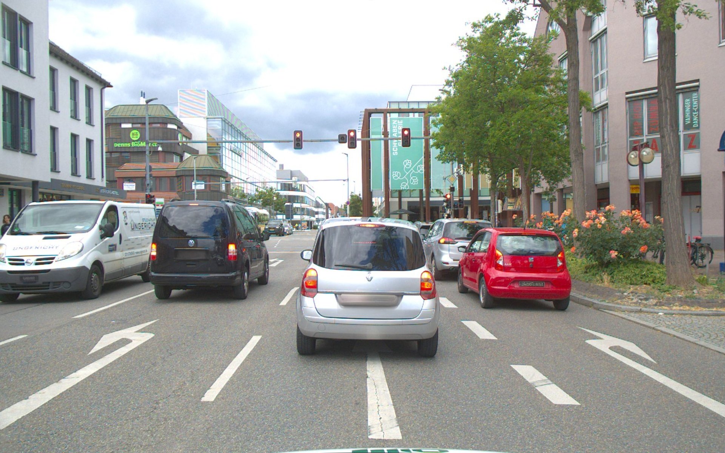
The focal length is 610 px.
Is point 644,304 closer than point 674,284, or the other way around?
point 644,304

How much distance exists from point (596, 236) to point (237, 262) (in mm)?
8400

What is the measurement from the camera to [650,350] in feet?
25.2

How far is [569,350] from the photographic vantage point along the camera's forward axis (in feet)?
24.8

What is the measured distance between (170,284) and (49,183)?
20355 mm

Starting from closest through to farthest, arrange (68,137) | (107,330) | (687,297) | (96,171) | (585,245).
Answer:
(107,330) < (687,297) < (585,245) < (68,137) < (96,171)

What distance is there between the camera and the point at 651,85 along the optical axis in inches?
1120

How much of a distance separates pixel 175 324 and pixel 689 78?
2623 cm

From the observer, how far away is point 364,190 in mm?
70611

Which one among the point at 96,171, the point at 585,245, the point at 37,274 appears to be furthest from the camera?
the point at 96,171

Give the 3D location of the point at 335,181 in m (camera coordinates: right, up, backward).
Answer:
(-3.52, 4.25, -65.26)

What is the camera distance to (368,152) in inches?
2549

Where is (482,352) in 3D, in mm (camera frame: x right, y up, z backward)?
(1370, -1475, -7304)

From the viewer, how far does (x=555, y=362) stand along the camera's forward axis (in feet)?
22.8

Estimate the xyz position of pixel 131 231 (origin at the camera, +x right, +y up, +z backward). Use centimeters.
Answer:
(-549, -19, -1414)

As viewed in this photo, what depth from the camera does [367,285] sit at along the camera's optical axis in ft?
21.9

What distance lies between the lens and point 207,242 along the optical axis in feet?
35.7

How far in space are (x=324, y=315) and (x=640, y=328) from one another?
545 centimetres

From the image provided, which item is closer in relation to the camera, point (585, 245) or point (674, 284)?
point (674, 284)

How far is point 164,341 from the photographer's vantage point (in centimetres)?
771

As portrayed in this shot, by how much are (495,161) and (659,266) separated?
13227 millimetres

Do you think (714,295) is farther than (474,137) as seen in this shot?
No

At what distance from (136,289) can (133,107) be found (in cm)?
7175
